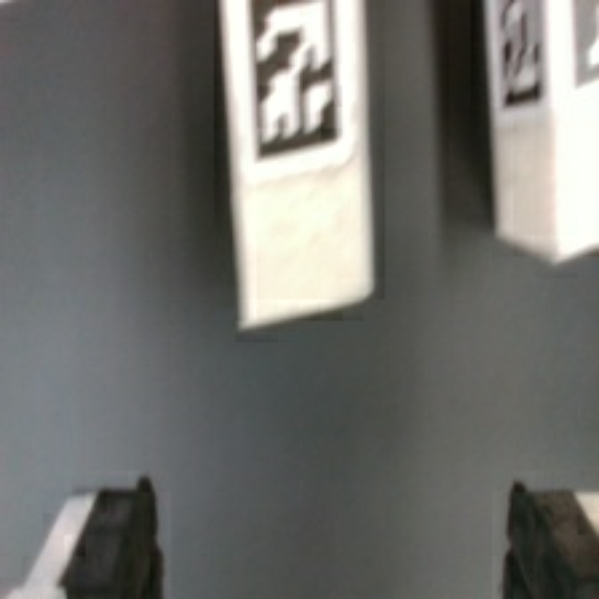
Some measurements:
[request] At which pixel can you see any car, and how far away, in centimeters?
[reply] The camera can't see the car from here.
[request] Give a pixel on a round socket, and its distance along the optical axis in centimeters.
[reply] This image doesn't seem to have a round socket in it.
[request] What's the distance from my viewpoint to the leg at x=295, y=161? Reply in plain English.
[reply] The image puts the leg at x=295, y=161 at a depth of 9.7 cm.
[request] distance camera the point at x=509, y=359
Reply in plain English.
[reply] The distance from the camera to the point at x=509, y=359 is 13.8 cm.
